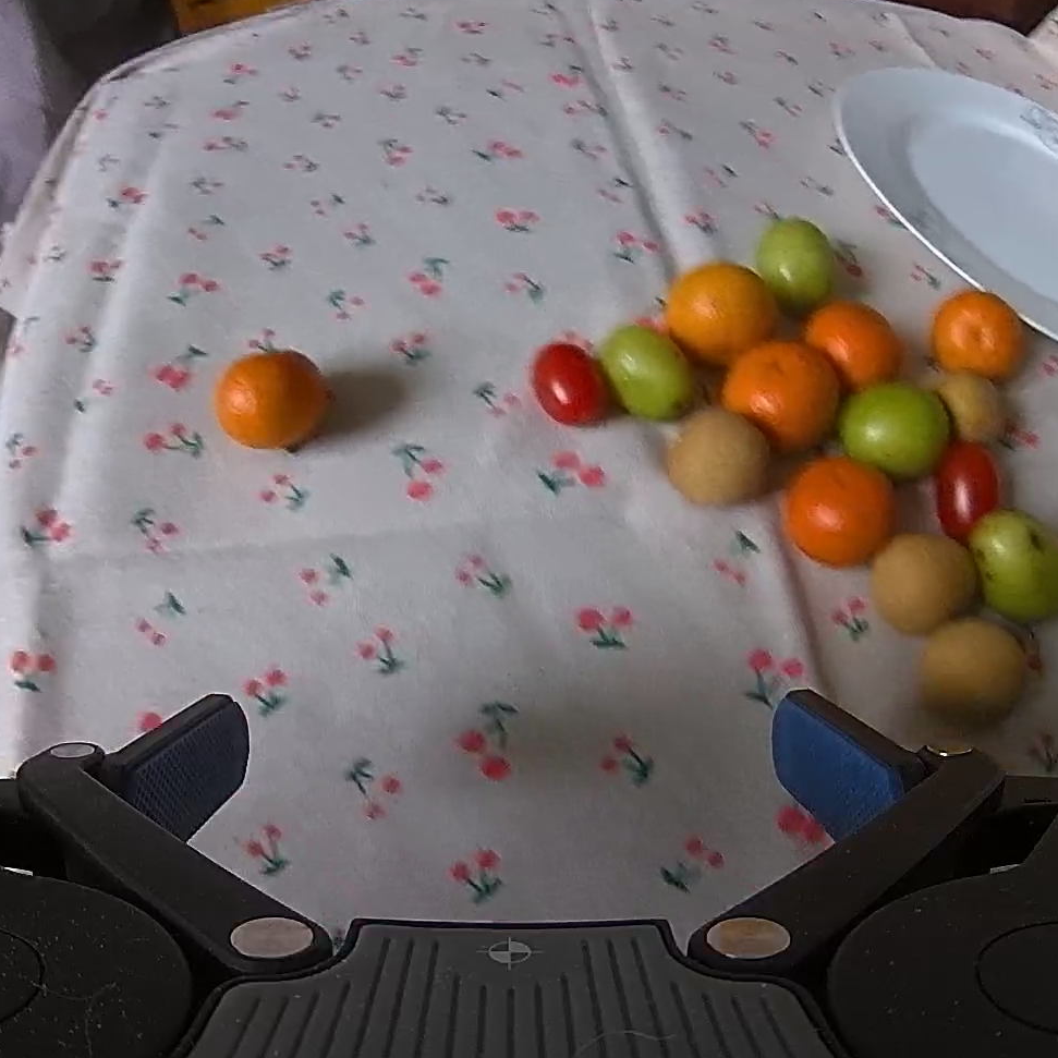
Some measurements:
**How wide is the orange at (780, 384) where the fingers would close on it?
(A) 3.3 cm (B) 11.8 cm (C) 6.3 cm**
(A) 3.3 cm

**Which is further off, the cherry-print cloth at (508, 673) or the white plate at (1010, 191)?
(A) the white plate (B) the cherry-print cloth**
(A) the white plate

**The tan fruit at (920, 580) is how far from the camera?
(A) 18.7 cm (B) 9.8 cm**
(A) 18.7 cm

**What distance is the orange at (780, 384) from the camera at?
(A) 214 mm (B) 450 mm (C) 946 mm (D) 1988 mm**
(A) 214 mm

